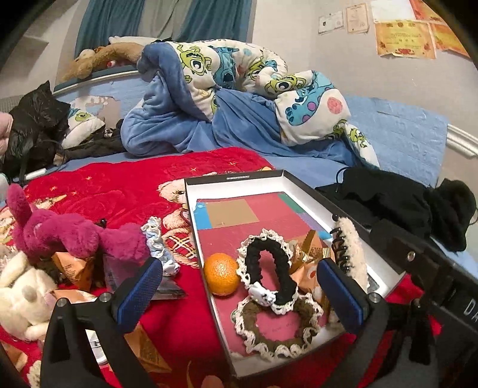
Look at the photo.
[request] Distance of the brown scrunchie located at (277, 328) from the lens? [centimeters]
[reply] around 12.9 centimeters
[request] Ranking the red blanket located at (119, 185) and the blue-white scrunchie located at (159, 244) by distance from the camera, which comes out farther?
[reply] the red blanket
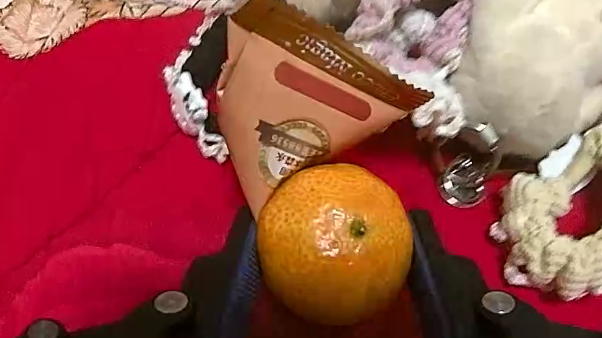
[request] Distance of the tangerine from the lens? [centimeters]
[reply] around 9.1 centimeters
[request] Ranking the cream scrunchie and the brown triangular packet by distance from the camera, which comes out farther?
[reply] the cream scrunchie
